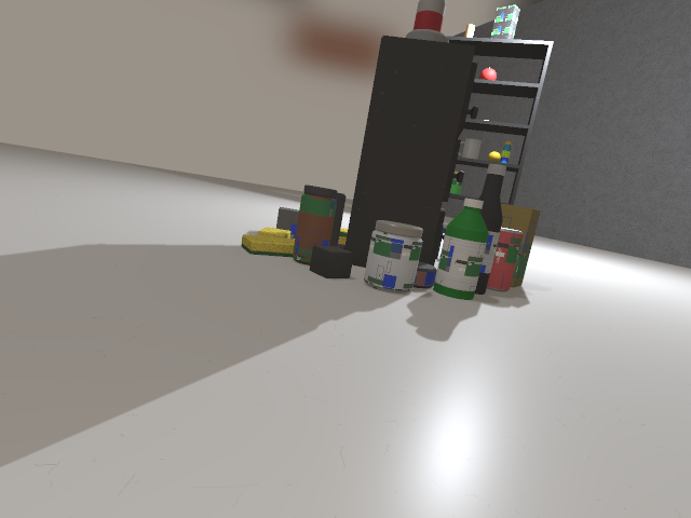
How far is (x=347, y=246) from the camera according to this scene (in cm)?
78.8

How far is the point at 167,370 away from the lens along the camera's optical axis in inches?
11.05

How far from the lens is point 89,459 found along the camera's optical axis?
0.190 metres

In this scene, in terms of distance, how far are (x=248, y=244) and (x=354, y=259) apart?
20.5 centimetres

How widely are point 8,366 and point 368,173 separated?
2.015ft

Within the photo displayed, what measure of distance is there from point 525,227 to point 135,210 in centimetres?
91.8

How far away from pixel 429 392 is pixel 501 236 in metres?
0.527

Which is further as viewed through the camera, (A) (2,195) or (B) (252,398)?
(A) (2,195)

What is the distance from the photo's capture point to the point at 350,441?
0.237 metres

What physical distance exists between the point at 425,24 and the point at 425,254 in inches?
19.56

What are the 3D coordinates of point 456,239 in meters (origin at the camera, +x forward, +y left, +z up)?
(0.651, -0.180, 0.032)

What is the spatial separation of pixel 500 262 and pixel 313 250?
14.50 inches

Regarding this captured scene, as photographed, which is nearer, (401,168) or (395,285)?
(395,285)

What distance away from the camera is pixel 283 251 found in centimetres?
75.2

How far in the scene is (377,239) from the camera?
2.028ft

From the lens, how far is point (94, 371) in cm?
26.4

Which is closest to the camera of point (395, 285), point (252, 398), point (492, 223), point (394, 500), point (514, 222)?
point (394, 500)

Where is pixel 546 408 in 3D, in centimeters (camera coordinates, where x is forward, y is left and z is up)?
(32.5, -16.3, -12.1)

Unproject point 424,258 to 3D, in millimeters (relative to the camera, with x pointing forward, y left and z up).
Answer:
(763, -151, 1)

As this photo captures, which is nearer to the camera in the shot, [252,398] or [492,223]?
[252,398]

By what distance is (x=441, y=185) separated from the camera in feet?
2.425

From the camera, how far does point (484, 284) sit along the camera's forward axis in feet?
2.376

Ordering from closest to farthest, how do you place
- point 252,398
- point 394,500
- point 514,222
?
point 394,500, point 252,398, point 514,222
